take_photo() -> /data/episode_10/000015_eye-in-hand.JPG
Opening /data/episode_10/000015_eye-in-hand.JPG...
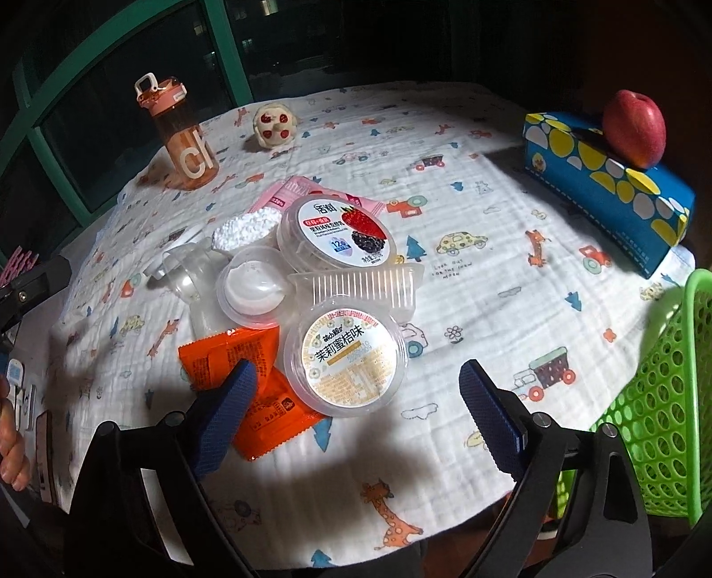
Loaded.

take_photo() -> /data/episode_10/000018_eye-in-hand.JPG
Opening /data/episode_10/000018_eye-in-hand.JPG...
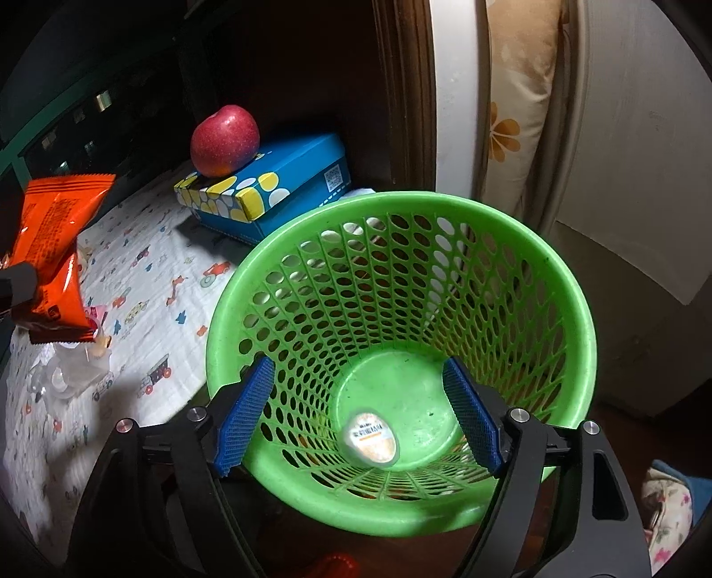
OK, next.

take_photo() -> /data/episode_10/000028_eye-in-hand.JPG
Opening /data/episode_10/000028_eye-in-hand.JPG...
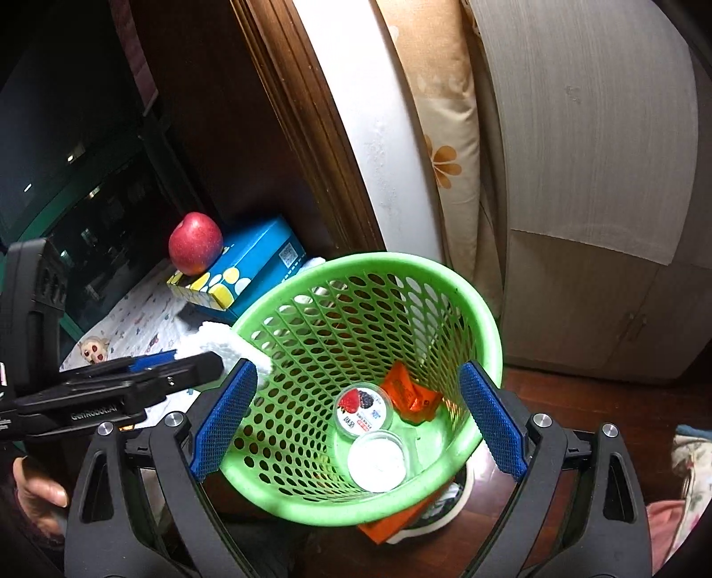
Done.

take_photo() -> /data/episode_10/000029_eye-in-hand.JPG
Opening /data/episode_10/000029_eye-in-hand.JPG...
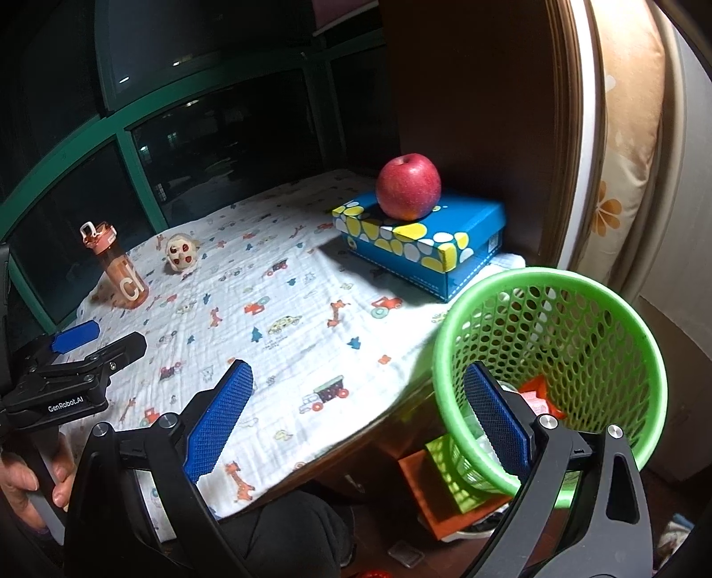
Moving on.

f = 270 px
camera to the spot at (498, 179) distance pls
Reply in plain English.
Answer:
It's 33.4 centimetres away.
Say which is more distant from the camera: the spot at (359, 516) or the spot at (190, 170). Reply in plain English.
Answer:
The spot at (190, 170) is further away.
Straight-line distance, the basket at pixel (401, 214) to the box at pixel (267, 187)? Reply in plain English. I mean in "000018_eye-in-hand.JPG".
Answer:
About 13.3 centimetres, straight-line.
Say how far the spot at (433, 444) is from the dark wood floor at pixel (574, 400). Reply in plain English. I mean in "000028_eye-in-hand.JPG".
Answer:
It comes to 59.7 centimetres.
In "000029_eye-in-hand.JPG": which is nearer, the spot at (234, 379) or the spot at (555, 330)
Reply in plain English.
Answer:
The spot at (234, 379) is the nearer one.
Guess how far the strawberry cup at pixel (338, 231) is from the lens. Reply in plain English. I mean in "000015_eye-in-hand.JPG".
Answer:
Around 19.2 centimetres.
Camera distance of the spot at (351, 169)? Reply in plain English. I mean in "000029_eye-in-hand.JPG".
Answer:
Close to 85.3 centimetres.
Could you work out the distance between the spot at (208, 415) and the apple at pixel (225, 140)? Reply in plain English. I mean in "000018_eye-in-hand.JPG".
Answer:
I get 27.9 centimetres.
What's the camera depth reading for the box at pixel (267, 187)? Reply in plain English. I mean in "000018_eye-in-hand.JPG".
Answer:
It's roughly 24.5 centimetres from the lens.
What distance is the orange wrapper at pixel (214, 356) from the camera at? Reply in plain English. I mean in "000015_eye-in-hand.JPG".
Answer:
Around 17.2 centimetres.
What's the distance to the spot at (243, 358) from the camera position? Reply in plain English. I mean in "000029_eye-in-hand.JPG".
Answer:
Depth: 33.6 centimetres.
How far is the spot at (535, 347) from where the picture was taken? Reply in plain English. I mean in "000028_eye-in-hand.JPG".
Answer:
61.6 centimetres.
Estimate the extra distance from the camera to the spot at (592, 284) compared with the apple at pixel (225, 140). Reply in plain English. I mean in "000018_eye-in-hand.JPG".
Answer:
Depth difference is 15.9 centimetres.
